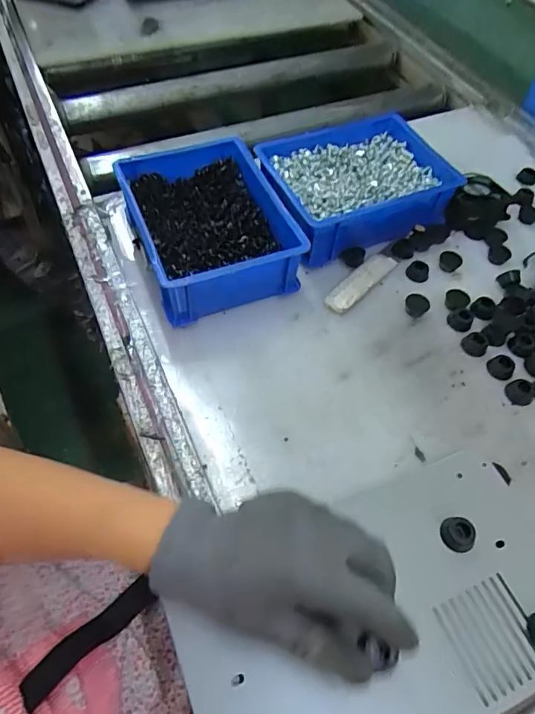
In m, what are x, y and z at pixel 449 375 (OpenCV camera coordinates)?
(0.175, 0.018, 0.460)

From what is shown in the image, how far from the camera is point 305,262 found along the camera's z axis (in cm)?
52.6

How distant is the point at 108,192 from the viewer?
585 millimetres

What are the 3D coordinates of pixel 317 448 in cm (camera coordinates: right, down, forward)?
(4.3, 7.8, 41.3)

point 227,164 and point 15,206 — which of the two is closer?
point 227,164

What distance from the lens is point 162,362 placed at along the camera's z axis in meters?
0.452

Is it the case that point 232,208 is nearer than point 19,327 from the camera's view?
Yes

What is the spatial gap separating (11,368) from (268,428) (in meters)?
1.250

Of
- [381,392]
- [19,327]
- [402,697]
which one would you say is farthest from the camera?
[19,327]

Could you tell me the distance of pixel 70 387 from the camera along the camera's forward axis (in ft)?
4.633

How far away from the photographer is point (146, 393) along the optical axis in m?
0.432

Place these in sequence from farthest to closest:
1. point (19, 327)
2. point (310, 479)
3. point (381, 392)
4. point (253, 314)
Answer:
point (19, 327) → point (253, 314) → point (381, 392) → point (310, 479)

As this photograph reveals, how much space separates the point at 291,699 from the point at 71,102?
77.5 centimetres

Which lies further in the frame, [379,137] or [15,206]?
[15,206]

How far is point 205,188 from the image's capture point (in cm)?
55.5

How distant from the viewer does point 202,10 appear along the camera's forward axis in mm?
976

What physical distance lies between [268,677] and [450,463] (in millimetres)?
211

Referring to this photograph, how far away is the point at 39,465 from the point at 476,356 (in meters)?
0.399

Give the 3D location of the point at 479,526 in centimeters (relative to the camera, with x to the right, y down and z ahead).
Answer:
(16.1, 12.8, 36.3)

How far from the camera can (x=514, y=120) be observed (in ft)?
2.389

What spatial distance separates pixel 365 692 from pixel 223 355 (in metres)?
0.289

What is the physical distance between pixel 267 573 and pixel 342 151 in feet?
1.639

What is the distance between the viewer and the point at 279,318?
0.491 m
